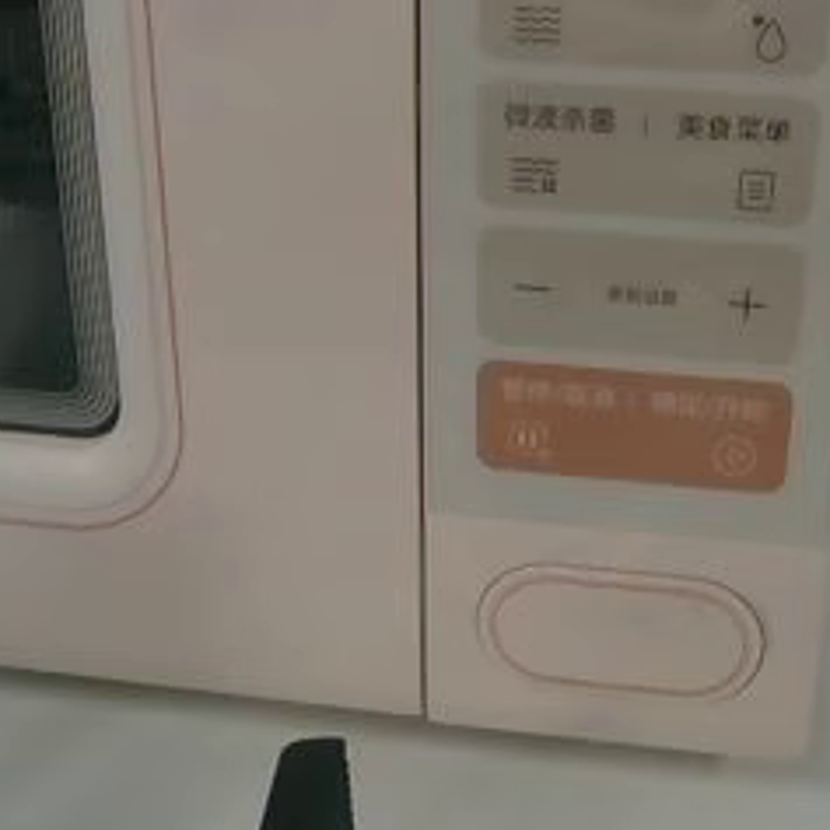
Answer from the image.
Q1. Checking: how far is the oval cream button at <625, 632> from my camera right now? Round it.
A1. 28 centimeters

Q2. Could you tell me how far apart the orange key strip at <639, 429> and the oval cream button at <625, 632> really are? Round it.
A2. 5 centimeters

Q3. So how long's the oval cream button at <625, 632>? Round it.
A3. 6 centimeters

Q4. Can you estimate how long the orange key strip at <639, 429> is? Round it.
A4. 6 centimeters

